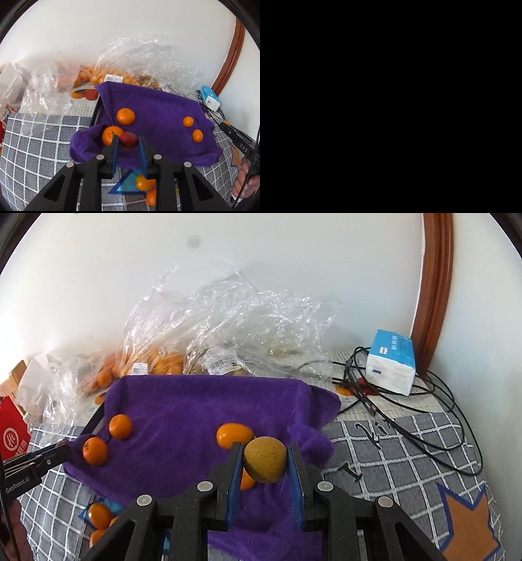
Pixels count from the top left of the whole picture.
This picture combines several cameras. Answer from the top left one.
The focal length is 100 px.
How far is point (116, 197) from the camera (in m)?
0.122
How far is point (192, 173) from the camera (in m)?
0.051
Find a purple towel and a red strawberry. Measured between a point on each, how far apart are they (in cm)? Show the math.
Purple towel: pixel (159, 107), depth ~ 28.7 cm
Red strawberry: pixel (128, 140), depth ~ 11.5 cm
Gap across the image ~ 10.4 cm
Depth gap = 28.7 - 11.5 = 17.2 cm
Total distance = sqrt(gap across the image**2 + depth gap**2) = sqrt(10.4**2 + 17.2**2) = 20.1 cm
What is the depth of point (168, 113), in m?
0.275
